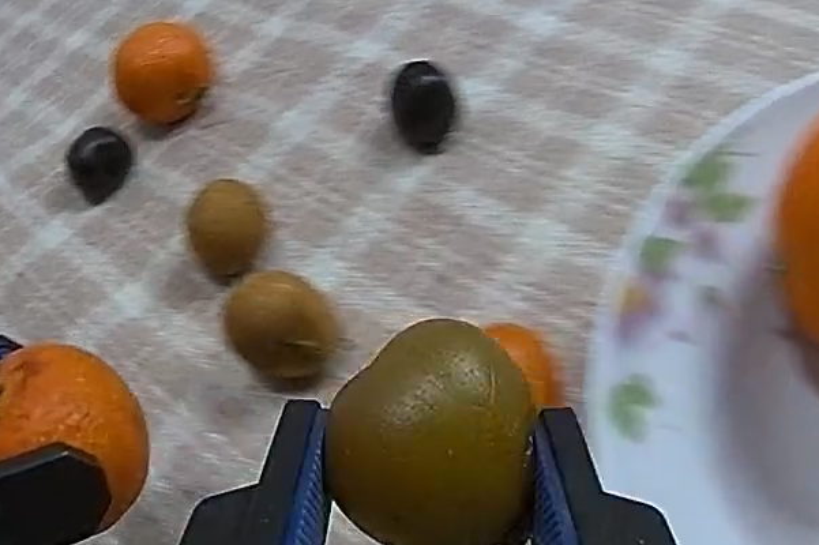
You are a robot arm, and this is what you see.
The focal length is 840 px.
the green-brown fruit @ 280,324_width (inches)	1.2
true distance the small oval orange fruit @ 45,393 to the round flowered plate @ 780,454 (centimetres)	14.9
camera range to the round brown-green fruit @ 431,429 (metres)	0.105
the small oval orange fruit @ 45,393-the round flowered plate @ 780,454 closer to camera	small oval orange fruit
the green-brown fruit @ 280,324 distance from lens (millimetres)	203
